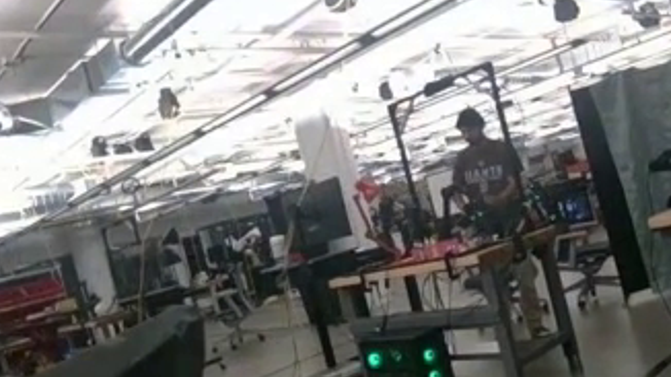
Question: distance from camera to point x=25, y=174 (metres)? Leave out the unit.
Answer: 5.072

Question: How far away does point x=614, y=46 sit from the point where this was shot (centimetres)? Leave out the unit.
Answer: 482.6

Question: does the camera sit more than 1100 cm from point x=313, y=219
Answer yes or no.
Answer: No.

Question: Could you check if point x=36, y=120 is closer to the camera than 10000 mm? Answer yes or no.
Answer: Yes.

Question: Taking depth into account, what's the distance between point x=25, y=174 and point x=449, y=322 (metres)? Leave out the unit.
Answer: 3.381

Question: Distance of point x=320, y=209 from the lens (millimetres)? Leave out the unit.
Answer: 4496

